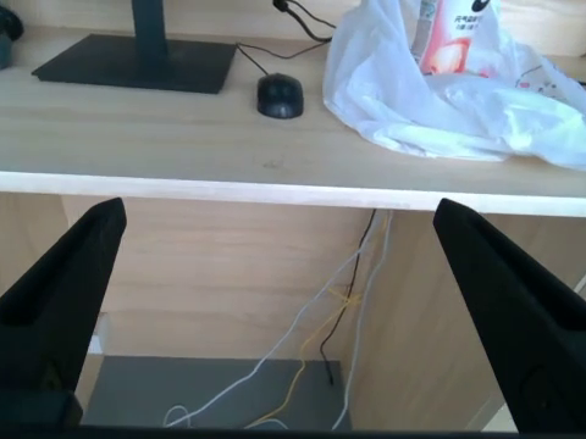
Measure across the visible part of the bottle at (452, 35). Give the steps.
Actual size ≈ 5.5 cm
Endpoints: (418, 28), (472, 40)
Apparent size = sqrt((472 - 418)^2 + (40 - 28)^2) = 55 px
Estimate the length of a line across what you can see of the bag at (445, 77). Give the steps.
Actual size ≈ 30.3 cm
Endpoints: (326, 67), (584, 89)
Apparent size = sqrt((584 - 326)^2 + (89 - 67)^2) = 259 px
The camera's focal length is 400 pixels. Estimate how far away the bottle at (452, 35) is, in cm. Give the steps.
Distance = focal length * actual size / apparent size = 400 * 5.5 / 55 = 40.0 cm
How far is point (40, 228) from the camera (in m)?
0.81
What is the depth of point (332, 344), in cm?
121.0
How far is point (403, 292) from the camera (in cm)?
83.7
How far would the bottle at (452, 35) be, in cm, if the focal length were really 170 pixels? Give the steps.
Distance = focal length * actual size / apparent size = 170 * 5.5 / 55 = 17.0 cm
